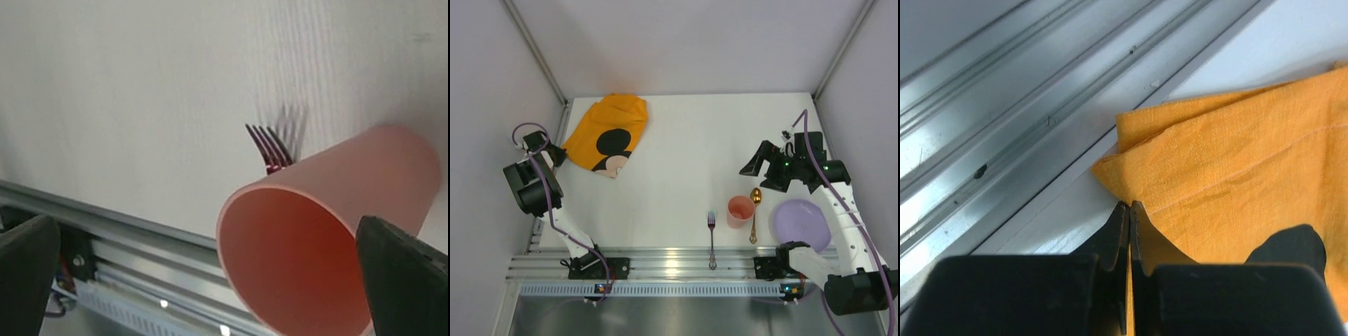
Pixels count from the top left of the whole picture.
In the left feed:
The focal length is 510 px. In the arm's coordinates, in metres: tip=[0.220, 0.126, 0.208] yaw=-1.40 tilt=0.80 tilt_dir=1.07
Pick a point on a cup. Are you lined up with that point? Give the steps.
Cup: pixel (329, 237)
Going straight down, the gripper lands at: (423, 84)
Error right in the image ≈ -0.018 m
Error up in the image ≈ -0.079 m
Image right, in the arm's axes = (cos(yaw), sin(yaw)) = (cos(-1.40), sin(-1.40)) = (0.170, -0.985)
Image up, in the arm's axes = (-sin(yaw), cos(yaw)) = (0.985, 0.170)
Move = error right × image right + error up × image up = -0.018 × (0.170, -0.985) + (-0.079) × (0.985, 0.170) = (-0.081, 0.004) m
Goal = tip + move = (0.220, 0.126) + (-0.081, 0.004) = (0.139, 0.130) m
Length of the move = √((-0.081)² + 0.004²) = 0.081 m
Lined up (within 0.02 m)? 0.081 ≥ 0.02, so no
